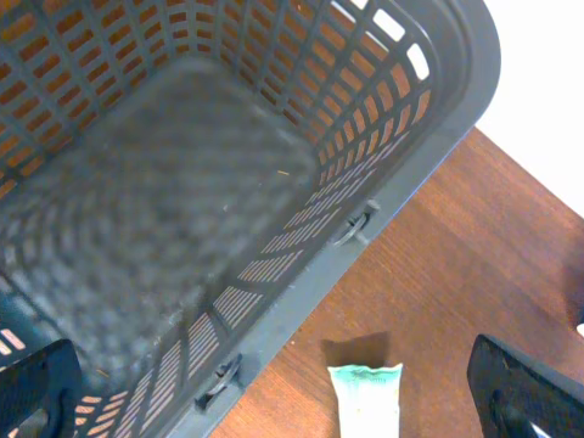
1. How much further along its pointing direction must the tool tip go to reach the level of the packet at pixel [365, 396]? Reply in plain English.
Roughly 250 millimeters.
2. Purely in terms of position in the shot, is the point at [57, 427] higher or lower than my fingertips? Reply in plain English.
The point at [57, 427] is lower in the shot.
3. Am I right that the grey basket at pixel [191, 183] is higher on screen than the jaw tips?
Yes.
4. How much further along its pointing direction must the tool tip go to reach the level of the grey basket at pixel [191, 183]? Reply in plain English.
Roughly 356 millimeters.
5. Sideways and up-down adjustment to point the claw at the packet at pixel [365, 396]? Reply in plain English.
The offset is 101 millimeters right and 312 millimeters down.
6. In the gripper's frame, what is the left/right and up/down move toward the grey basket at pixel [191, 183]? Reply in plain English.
In the tool frame, pointing the fingers straight at the grey basket at pixel [191, 183] calls for a shift of 100 millimeters left and 89 millimeters down.
